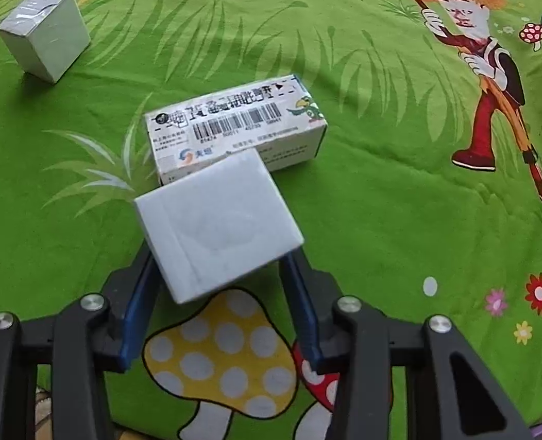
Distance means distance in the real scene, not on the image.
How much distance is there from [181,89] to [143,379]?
0.144 m

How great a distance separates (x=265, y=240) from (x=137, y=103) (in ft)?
0.361

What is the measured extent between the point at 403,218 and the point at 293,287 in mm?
81

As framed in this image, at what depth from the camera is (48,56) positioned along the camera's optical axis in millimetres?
124

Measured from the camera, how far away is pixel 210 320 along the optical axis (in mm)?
126

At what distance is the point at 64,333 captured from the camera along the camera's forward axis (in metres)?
0.063

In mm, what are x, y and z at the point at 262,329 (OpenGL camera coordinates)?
(-2, -46, -128)

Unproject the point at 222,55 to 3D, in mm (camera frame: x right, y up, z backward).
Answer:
(-26, 94, -162)

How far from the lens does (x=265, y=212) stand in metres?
0.090

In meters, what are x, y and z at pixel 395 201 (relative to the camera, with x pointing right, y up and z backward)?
(0.064, 0.007, -0.154)

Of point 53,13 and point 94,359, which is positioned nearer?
point 94,359

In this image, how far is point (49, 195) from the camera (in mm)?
126

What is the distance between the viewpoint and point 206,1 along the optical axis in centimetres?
17.5

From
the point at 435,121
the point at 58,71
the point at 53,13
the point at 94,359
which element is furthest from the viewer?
the point at 435,121

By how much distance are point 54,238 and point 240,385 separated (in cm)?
10.5

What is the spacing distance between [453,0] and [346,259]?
0.941ft

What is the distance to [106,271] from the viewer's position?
123 millimetres

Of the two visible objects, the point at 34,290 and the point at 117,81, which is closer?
the point at 34,290

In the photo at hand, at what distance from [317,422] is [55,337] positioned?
112 mm

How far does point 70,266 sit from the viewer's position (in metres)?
0.120

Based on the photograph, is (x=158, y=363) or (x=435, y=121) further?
(x=435, y=121)

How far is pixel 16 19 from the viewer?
0.334 ft

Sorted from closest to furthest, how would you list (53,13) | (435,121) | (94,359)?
(94,359)
(53,13)
(435,121)
